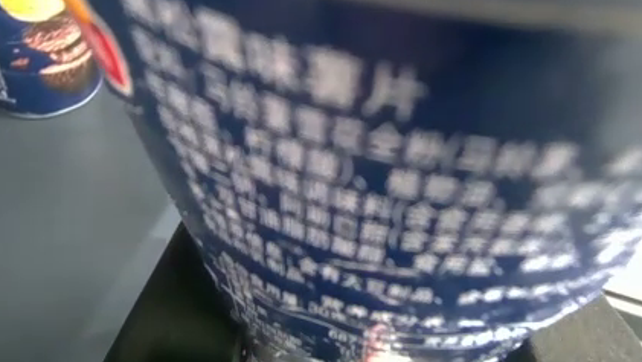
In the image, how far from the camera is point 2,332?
202mm

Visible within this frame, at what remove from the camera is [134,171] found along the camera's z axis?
0.868ft

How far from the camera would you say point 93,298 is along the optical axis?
0.723 ft

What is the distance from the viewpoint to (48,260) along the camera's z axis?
224 mm

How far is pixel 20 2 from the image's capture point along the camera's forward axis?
21.3 cm

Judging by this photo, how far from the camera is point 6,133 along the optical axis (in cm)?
25.4

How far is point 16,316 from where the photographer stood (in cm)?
20.7

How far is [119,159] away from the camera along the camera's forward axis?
0.27m
